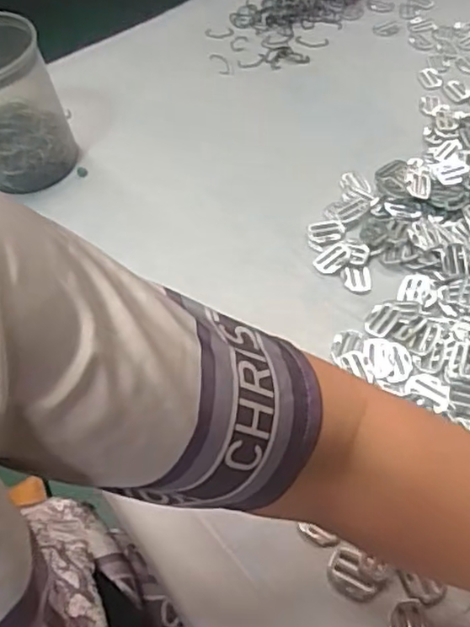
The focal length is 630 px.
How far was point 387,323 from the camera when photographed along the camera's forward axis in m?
0.499

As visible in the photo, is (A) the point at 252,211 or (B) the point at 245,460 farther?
(A) the point at 252,211

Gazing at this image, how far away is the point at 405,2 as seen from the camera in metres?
0.783

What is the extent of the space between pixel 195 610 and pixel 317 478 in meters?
0.157

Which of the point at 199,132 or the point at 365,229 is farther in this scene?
the point at 199,132

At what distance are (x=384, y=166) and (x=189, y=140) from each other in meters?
0.210

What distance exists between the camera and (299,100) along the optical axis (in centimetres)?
68.7

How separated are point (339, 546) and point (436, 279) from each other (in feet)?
0.770

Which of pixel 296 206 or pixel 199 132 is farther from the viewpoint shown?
pixel 199 132

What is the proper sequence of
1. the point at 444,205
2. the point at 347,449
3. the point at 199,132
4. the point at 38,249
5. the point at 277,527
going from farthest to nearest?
the point at 199,132 → the point at 444,205 → the point at 277,527 → the point at 347,449 → the point at 38,249

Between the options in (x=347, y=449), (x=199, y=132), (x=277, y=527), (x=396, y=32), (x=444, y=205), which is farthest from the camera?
(x=396, y=32)

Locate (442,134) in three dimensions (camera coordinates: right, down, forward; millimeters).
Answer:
(215, -186, 622)

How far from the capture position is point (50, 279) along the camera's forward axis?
219 millimetres

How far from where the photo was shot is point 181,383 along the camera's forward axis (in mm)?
247

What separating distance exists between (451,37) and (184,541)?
640 mm

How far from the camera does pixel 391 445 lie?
29.7 centimetres

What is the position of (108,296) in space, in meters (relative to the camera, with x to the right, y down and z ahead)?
(-0.046, -0.007, 0.239)

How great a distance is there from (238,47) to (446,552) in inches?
24.98

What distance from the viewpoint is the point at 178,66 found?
73.3 centimetres

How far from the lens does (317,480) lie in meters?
0.308

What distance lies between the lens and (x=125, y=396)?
237 millimetres

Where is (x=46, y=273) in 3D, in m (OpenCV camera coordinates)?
(-0.063, -0.014, 0.220)

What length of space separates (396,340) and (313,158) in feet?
0.780
